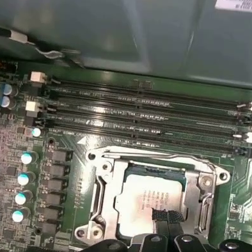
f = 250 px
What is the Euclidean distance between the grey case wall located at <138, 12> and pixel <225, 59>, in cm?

Around 5.7 cm, point to point.

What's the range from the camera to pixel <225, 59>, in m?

Close to 0.126 m.

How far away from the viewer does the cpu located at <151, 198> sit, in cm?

Roughly 17.4 cm.

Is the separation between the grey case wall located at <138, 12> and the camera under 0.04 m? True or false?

false

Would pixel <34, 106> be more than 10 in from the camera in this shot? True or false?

false

